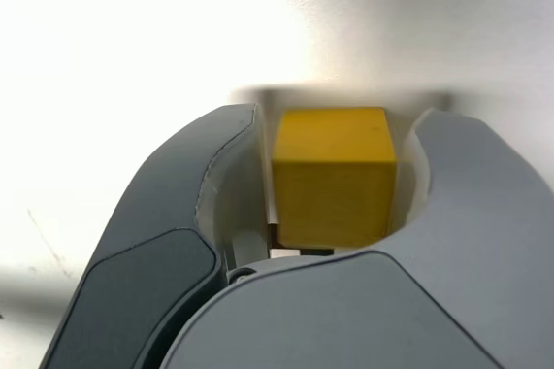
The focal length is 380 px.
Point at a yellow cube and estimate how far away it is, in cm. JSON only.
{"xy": [334, 156], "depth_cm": 12.1}
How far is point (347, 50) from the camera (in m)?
0.142
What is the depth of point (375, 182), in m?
0.119
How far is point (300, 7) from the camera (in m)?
0.137
